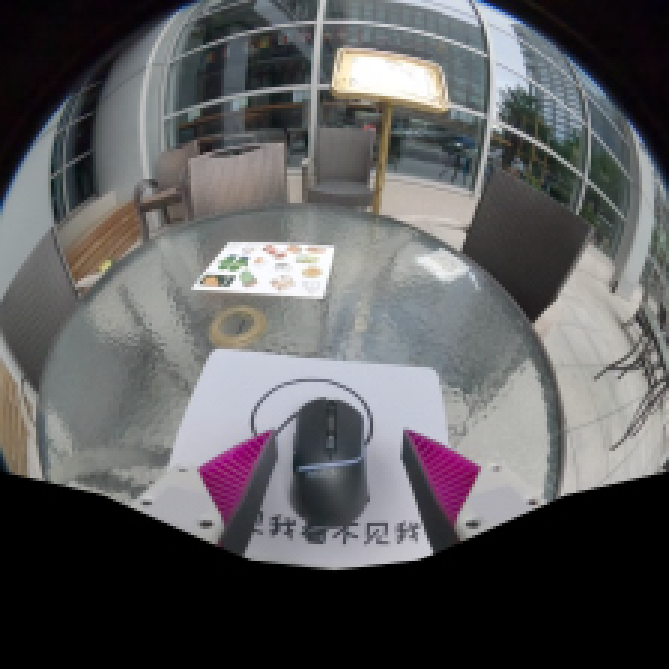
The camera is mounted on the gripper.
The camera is 0.234 m above the tabletop.
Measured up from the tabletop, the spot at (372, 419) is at 0.000 m.
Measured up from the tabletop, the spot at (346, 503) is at 0.032 m.
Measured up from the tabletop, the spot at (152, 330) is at 0.000 m.
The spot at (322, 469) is 0.043 m above the tabletop.
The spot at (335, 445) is 0.040 m above the tabletop.
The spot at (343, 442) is 0.038 m above the tabletop.
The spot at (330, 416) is 0.032 m above the tabletop.
